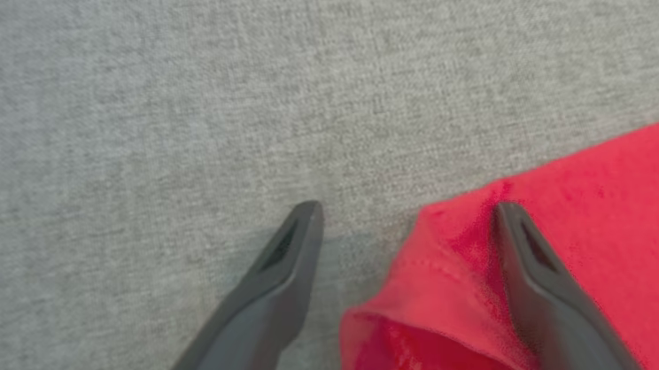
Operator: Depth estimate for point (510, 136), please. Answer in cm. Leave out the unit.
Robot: 9.8
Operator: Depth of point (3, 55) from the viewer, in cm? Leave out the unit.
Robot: 11.3
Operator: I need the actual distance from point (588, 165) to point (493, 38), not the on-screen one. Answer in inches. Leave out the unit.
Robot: 1.5
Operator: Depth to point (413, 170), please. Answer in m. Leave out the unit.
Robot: 0.099
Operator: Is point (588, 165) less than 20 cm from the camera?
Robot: Yes
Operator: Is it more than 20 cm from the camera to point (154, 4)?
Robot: No
